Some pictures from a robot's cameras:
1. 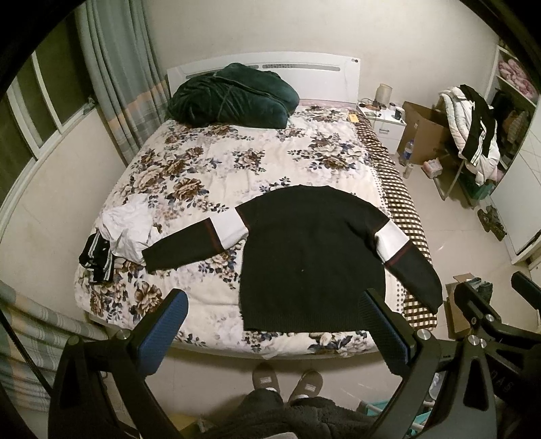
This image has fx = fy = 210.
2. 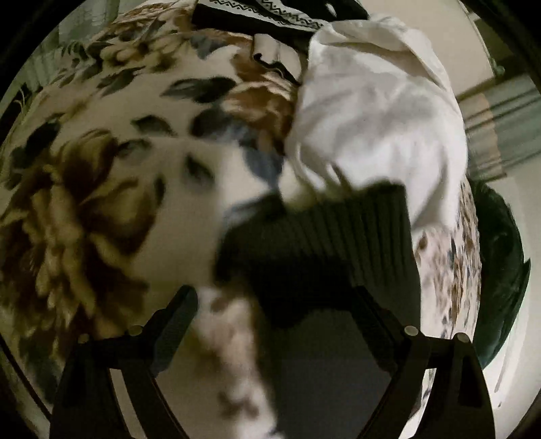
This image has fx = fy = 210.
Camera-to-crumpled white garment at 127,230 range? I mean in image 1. 68.6 cm
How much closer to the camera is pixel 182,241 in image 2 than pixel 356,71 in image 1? 128.7 cm
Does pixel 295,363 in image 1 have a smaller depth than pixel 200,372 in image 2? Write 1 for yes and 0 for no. 0
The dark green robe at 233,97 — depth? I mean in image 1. 116.3 cm
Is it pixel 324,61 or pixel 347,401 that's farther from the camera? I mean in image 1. pixel 324,61
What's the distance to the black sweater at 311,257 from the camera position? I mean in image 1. 70.4 cm
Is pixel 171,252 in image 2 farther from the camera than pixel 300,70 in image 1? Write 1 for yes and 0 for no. 0
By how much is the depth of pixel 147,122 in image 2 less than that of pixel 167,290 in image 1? 58.5 cm
